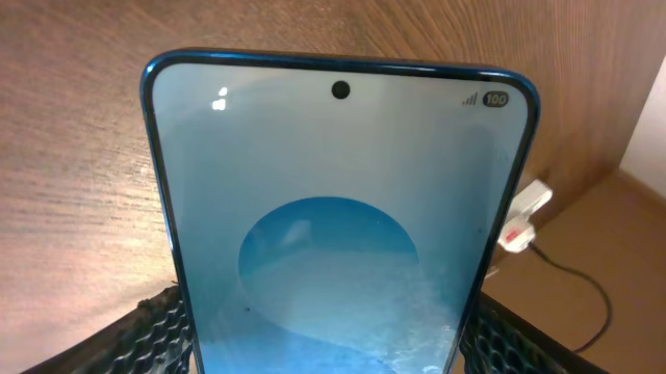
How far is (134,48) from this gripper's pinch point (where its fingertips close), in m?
0.12

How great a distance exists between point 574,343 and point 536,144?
1.819ft

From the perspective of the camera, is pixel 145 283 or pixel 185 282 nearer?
pixel 185 282

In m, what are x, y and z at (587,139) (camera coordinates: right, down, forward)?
(0.375, -0.071, 0.494)

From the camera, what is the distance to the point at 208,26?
0.13 m

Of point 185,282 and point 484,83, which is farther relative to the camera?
point 185,282

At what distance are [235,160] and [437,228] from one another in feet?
0.16

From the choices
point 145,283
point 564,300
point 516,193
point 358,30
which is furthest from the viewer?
point 564,300

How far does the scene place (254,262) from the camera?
0.08m

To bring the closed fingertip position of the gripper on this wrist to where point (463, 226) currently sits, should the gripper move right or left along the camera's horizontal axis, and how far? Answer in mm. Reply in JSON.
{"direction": "right", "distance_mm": 31}

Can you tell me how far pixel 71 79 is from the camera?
0.12 metres

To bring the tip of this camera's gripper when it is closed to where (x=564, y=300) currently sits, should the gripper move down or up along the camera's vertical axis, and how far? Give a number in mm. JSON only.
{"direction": "down", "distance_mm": 219}

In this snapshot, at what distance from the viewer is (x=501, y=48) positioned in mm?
237

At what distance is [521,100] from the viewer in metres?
0.07

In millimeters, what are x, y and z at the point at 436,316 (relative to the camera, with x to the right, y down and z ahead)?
(28, 35, 91)

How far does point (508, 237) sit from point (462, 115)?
49.2 cm

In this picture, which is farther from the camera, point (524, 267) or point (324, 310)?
point (524, 267)

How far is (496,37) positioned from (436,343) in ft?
0.70

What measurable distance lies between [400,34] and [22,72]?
16.4 centimetres

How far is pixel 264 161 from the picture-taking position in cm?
7.3

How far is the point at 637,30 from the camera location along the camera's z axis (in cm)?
32.4

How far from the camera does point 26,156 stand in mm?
132

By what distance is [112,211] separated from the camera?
0.17 metres

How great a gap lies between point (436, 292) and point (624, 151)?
0.83 meters

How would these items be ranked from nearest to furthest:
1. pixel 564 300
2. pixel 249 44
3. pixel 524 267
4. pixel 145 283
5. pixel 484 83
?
pixel 484 83, pixel 249 44, pixel 145 283, pixel 564 300, pixel 524 267

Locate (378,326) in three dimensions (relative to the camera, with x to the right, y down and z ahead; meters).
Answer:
(0.012, 0.038, 0.092)

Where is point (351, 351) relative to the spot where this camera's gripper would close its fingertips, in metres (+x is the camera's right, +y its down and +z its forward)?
(0.006, 0.013, 0.001)
